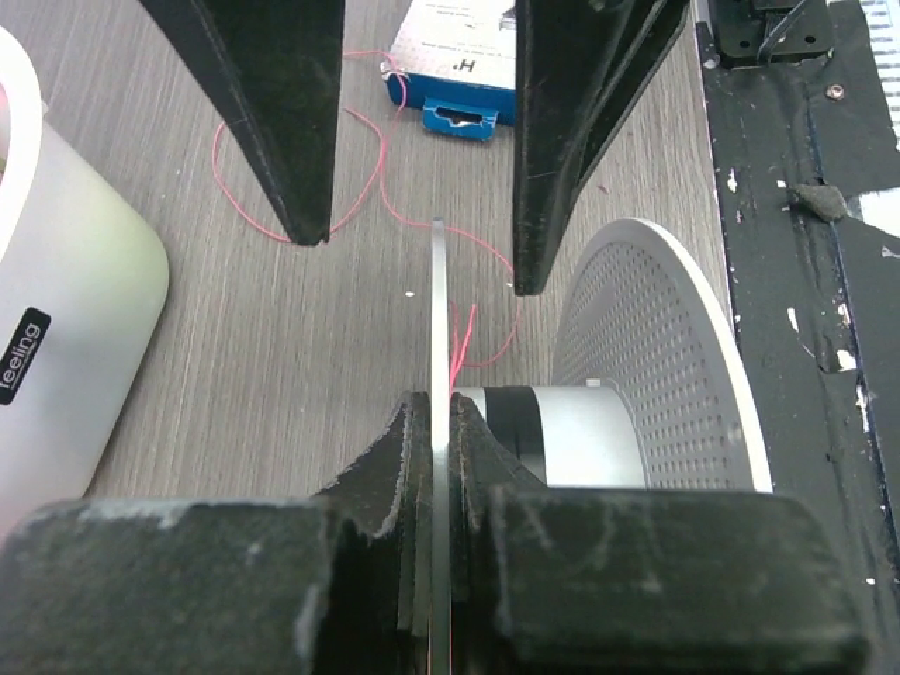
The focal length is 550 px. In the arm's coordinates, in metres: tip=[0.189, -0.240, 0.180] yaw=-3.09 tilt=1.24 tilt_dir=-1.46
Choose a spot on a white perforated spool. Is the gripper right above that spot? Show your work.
White perforated spool: pixel (644, 329)
Going straight down, the gripper lands at: (493, 477)
Gap right in the picture ≈ 0.059 m
Gap up in the picture ≈ 0.025 m
Picture right, in the arm's axes = (cos(yaw), sin(yaw)) = (cos(-3.09), sin(-3.09)) = (-0.999, -0.052)
Picture up, in the arm's axes = (-sin(yaw), cos(yaw)) = (0.052, -0.999)
Move = gap right · picture right + gap up · picture up = 0.059 · (-0.999, -0.052) + 0.025 · (0.052, -0.999) = (-0.058, -0.028) m
Goal = tip + move = (0.189, -0.240) + (-0.058, -0.028) = (0.131, -0.268) m
Length of the move = √((-0.058)² + (-0.028)²) = 0.064 m
Lined up (within 0.02 m)? 0.064 ≥ 0.02, so no
